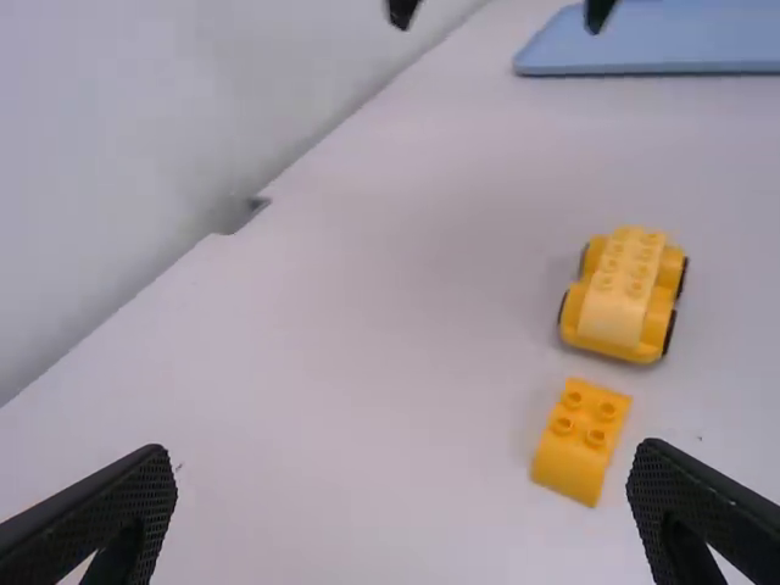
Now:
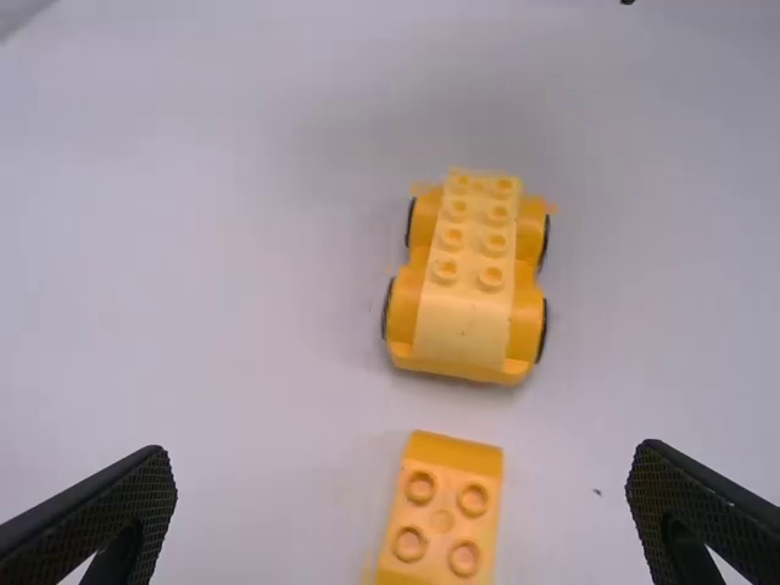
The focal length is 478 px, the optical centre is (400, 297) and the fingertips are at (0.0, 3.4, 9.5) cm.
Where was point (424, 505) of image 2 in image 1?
[575, 409]
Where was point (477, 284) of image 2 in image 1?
[623, 292]
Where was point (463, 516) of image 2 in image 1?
[599, 418]
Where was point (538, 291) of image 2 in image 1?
[669, 304]
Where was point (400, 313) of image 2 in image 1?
[570, 309]
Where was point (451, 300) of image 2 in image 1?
[605, 300]
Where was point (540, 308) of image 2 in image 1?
[668, 315]
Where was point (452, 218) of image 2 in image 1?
[612, 254]
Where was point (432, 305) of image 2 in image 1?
[591, 303]
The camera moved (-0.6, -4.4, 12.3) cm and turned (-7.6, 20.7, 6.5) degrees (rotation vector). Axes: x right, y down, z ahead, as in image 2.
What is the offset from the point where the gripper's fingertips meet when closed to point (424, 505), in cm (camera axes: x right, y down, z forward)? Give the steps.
Match in image 1: (575, 409)
Lens distortion: small
Corrected for the turn = (575, 409) rotated by (7.6, -20.7, -6.5) degrees = (401, 329)
Parallax in y = 329 − 505 = -176 px
Pixels from centre = 329 − 297 = 32 px
Depth = (focal length × move down − pixels from centre × move ahead) ÷ parallax = (478 × (-4.4) − 32 × 12.3) ÷ (-176) = (-2103.2 − 393.6) ÷ (-176) = -2496.8 ÷ (-176) = 14.2 cm
Right of the camera = (x − centre x) × depth ÷ focal length = (424 − 400) × 14.2 ÷ 478 = 0.7 cm
Down from the camera = (y − centre y) × depth ÷ focal length = (505 − 297) × 14.2 ÷ 478 = 6.2 cm
Offset = (right, down, depth) − fingertips = (0.7, 6.2, 14.2) − (0.0, 3.4, 9.5) = (0.7, 2.8, 4.7) cm
Between the fingers? no
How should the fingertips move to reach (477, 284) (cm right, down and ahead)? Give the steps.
Match in image 1: (623, 292)
Lens distortion: small
Corrected for the turn = (623, 292) rotated by (7.6, -20.7, -6.5) degrees = (432, 217)
Parallax in y = 217 − 284 = -67 px
Pixels from centre = 217 − 297 = -80 px
Depth = (focal length × move down − pixels from centre × move ahead) ÷ parallax = (478 × (-4.4) − (-80) × 12.3) ÷ (-67) = (-2103.2 − (-984)) ÷ (-67) = -1119.2 ÷ (-67) = 16.7 cm
Right of the camera = (x − centre x) × depth ÷ focal length = (477 − 400) × 16.7 ÷ 478 = 2.7 cm
Down from the camera = (y − centre y) × depth ÷ focal length = (284 − 297) × 16.7 ÷ 478 = -0.5 cm
Offset = (right, down, depth) − fingertips = (2.7, -0.5, 16.7) − (0.0, 3.4, 9.5) = (2.7, -3.9, 7.2) cm
Between the fingers? no
